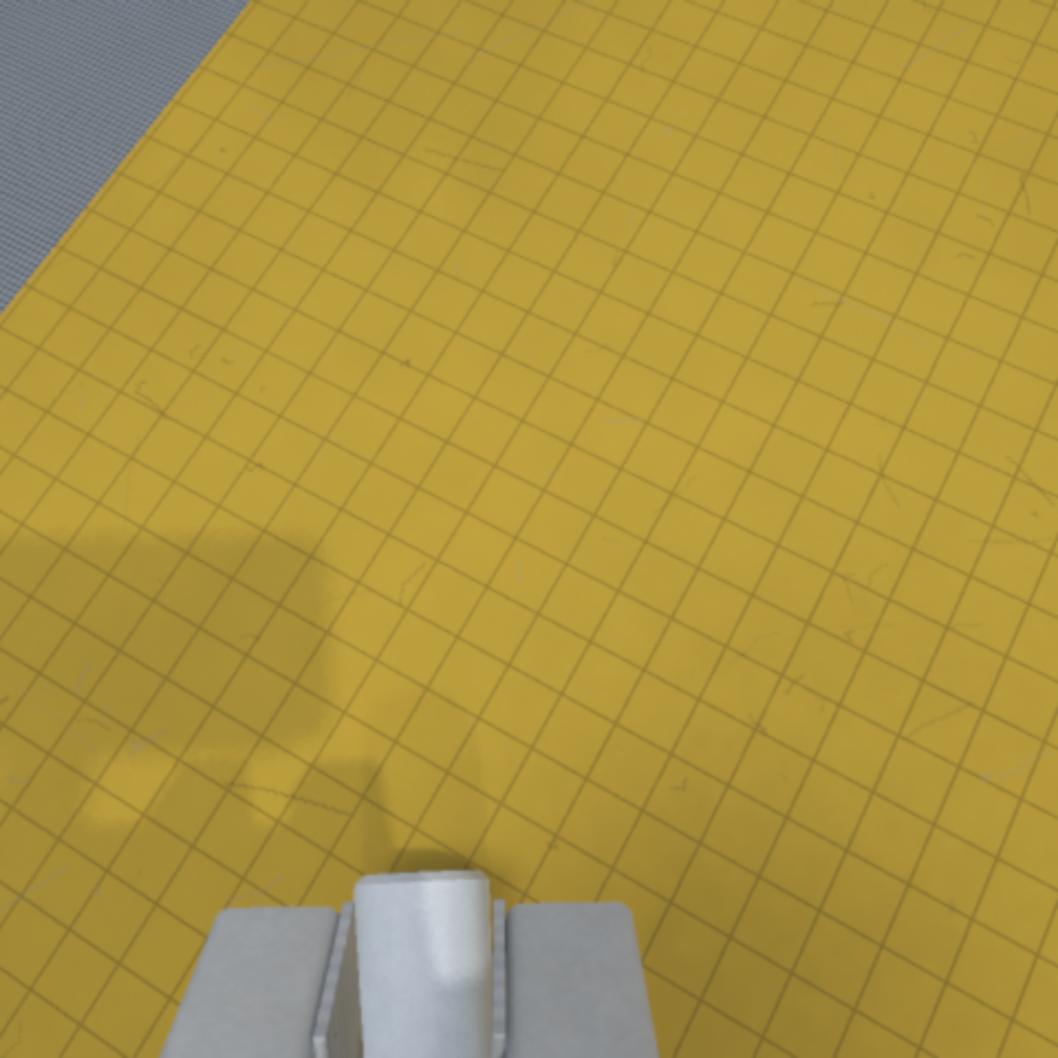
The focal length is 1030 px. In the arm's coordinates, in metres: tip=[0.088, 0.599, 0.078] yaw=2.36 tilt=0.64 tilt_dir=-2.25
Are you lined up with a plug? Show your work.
Plug: pixel (424, 964)
Going straight down, the gripper lands at: (517, 938)
Offset right in the picture ≈ -0.014 m
Offset up in the picture ≈ -0.003 m
Picture right, in the arm's axes = (cos(yaw), sin(yaw)) = (cos(2.36), sin(2.36)) = (-0.710, 0.704)
Picture up, in the arm's axes = (-sin(yaw), cos(yaw)) = (-0.704, -0.710)
Move = offset right · picture right + offset up · picture up = -0.014 · (-0.710, 0.704) + (-0.003) · (-0.704, -0.710) = (0.012, -0.008) m
New position = tip + move = (0.088, 0.599) + (0.012, -0.008) = (0.100, 0.591) m
Length of the move = √(0.012² + (-0.008)²) = 0.014 m
Lined up (within 0.02 m)? 0.014 < 0.02, so yes
